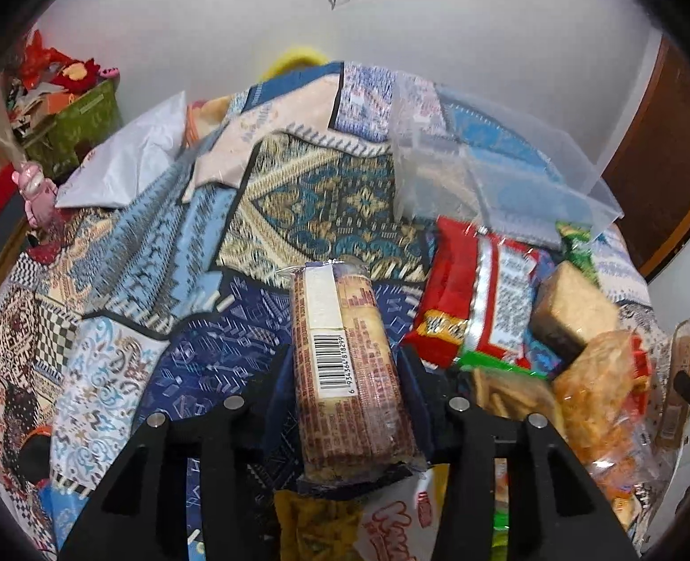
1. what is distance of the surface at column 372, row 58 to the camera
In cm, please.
Approximately 91.3 centimetres.
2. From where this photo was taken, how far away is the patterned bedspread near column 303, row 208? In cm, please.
The depth is 24.3 centimetres.
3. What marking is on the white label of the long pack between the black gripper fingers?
The label has a black-and-white barcode with a number beside it.
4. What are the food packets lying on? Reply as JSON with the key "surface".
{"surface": "patchwork-patterned fabric"}
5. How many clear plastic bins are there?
Just one
